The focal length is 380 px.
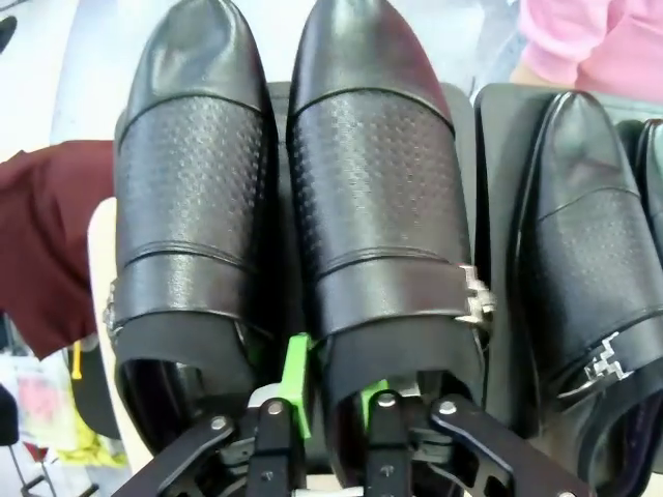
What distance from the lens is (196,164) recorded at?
14.0cm

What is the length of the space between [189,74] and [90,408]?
0.961 metres

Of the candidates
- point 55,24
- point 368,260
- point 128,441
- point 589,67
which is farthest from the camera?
point 55,24

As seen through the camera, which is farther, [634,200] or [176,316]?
[634,200]

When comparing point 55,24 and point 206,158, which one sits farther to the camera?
point 55,24

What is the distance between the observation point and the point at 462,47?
1230 mm

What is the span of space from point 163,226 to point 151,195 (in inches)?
0.60

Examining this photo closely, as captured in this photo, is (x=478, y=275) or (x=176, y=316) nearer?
(x=176, y=316)

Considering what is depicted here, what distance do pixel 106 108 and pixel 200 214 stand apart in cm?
157.9

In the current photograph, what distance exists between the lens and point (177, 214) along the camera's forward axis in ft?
0.444

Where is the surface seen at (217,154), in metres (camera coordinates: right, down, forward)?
(-0.047, -0.040, 0.143)

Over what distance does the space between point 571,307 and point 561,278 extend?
0.055ft

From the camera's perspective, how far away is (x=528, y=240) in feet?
0.641

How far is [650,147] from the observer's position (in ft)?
0.616

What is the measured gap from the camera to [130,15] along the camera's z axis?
131.8 centimetres

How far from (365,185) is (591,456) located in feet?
0.616

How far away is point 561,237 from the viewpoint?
18.0cm

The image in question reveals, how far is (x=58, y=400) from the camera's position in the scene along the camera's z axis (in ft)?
3.234

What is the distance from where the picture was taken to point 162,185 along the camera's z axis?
138 millimetres

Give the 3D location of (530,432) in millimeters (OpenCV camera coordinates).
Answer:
(137, 123, 217)

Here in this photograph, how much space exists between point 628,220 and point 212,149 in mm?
216

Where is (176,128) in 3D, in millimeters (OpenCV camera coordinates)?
(-65, -52, 142)

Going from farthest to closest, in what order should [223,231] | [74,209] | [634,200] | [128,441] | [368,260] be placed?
[74,209] > [128,441] > [634,200] > [223,231] > [368,260]
